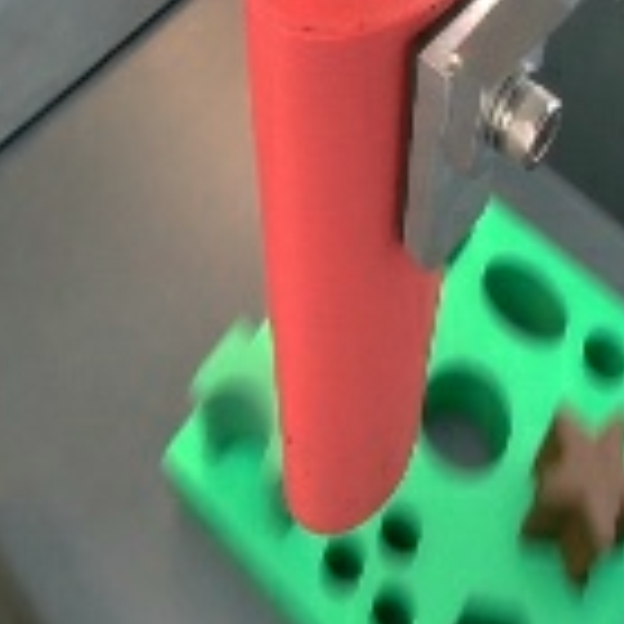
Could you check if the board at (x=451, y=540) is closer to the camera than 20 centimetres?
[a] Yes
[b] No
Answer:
b
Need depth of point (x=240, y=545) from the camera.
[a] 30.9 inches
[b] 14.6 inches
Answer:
b
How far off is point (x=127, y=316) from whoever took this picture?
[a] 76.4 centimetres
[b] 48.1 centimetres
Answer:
b
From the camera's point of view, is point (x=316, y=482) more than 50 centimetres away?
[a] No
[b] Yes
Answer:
a
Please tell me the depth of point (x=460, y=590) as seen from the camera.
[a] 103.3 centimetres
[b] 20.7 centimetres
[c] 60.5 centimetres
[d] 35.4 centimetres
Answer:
d
